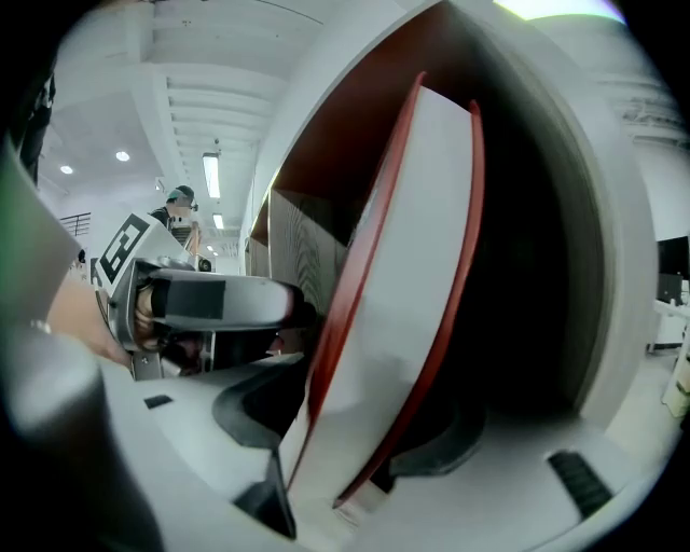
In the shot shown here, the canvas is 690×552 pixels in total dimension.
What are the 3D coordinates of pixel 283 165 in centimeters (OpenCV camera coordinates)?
(-7.2, -12.3, 15.4)

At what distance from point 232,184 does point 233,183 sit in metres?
0.044

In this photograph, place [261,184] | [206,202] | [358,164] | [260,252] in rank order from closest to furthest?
[358,164] < [260,252] < [261,184] < [206,202]

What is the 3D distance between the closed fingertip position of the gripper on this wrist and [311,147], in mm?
178

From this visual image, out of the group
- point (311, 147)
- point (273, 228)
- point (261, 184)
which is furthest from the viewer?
point (261, 184)

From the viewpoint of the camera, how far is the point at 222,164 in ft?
5.835

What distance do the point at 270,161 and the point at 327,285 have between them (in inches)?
50.24

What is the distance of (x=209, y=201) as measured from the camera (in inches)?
101.69

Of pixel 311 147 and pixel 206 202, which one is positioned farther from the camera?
pixel 206 202

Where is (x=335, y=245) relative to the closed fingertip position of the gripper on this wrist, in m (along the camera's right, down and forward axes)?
(-0.013, -0.104, 0.159)

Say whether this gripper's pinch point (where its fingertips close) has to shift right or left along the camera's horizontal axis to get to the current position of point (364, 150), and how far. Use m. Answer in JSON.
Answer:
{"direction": "right", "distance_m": 0.023}

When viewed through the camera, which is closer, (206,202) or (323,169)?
(323,169)

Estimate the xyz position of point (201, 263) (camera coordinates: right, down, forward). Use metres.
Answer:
(-0.149, -0.012, 0.132)

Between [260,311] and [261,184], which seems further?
[261,184]

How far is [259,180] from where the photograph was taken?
138.2 cm

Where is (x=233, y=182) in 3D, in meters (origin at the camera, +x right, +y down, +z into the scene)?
(-1.979, -1.611, 2.252)

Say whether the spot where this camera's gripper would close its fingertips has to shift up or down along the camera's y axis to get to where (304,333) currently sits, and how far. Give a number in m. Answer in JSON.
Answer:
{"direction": "down", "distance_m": 0.030}

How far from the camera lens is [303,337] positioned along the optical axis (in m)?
0.222

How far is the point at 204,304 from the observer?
0.070 meters

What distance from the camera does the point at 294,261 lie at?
223 mm

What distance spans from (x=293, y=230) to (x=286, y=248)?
29 millimetres

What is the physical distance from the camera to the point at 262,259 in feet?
1.547

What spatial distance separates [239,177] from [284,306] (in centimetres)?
319.3

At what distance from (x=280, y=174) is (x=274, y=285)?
15.9 centimetres

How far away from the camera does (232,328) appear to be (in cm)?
7.6

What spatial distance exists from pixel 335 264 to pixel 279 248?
0.093 meters

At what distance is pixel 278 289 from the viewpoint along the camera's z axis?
0.086m
